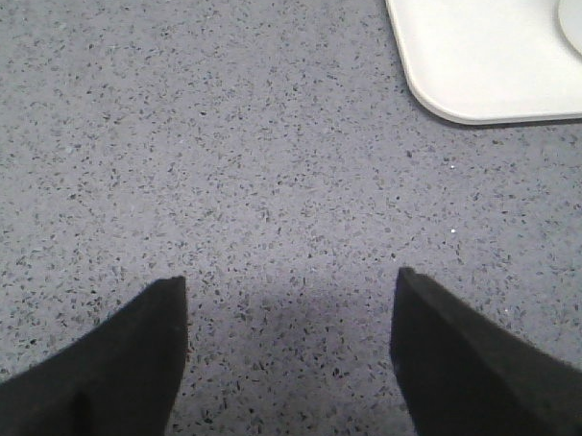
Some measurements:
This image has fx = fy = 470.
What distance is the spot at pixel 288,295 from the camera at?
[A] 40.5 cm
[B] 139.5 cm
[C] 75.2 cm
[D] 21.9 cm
D
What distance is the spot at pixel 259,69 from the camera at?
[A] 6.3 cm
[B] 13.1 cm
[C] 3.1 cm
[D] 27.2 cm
D
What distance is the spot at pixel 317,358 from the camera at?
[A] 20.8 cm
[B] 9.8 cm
A
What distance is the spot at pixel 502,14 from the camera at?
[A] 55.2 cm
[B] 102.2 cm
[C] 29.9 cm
C
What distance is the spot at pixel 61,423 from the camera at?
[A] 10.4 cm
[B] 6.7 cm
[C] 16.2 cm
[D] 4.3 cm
B
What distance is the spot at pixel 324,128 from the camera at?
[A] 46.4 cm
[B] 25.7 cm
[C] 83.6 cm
B
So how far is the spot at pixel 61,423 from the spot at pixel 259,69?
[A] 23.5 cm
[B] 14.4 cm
A
